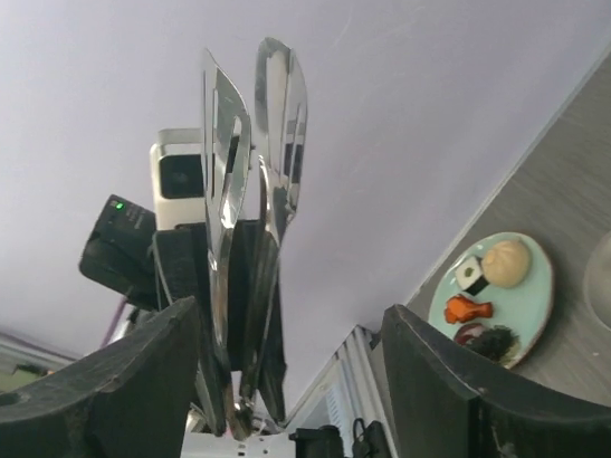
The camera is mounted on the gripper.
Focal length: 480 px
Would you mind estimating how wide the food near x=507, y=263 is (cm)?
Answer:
approx. 5.0 cm
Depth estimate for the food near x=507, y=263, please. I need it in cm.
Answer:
approx. 56.5 cm
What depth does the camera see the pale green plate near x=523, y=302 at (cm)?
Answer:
approx. 56.0 cm
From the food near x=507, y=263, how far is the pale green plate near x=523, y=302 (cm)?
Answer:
approx. 4.9 cm
